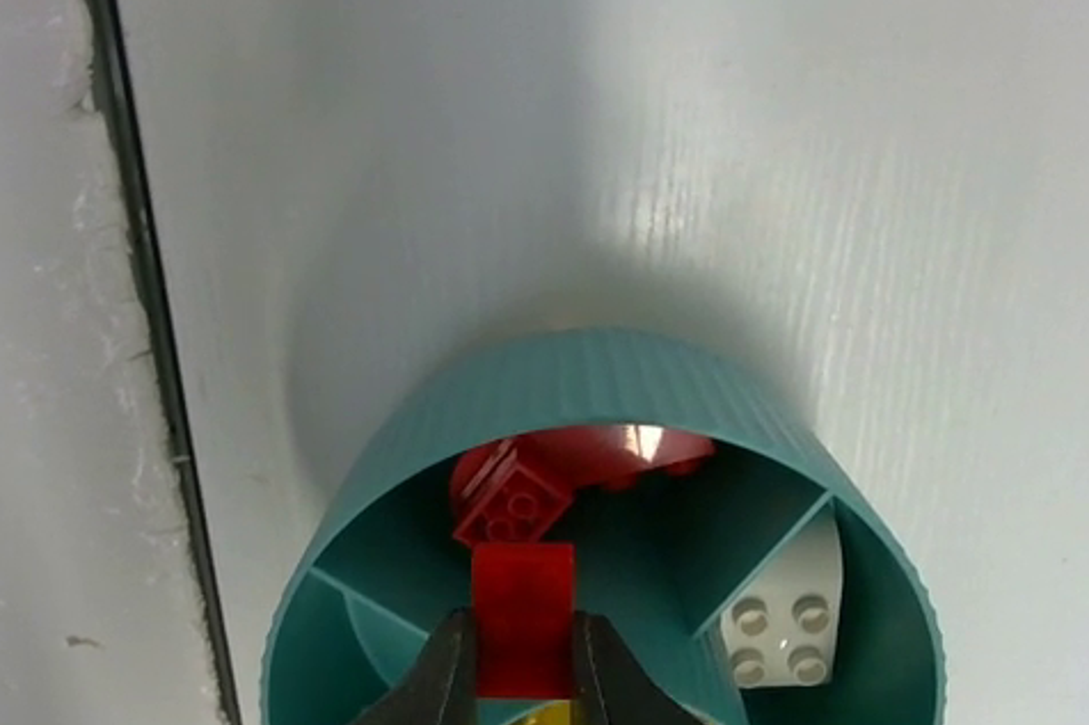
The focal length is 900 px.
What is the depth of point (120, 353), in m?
0.251
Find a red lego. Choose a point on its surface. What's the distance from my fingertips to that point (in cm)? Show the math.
Where the fingertips would meet: pixel (525, 627), depth ≈ 14.9 cm
Red lego: pixel (525, 598), depth ≈ 14.1 cm
Forward = object depth - fingertip depth = 14.1 - 14.9 = -0.8 cm
Right of the fingertips ≈ 0.0 cm
Down from the fingertips ≈ -0.6 cm
Straight-line distance = √(forward² + right² + down²) = √((-0.8)² + 0.0² + (-0.6)²) = 1.0 cm
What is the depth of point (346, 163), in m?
0.232
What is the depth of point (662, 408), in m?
0.169
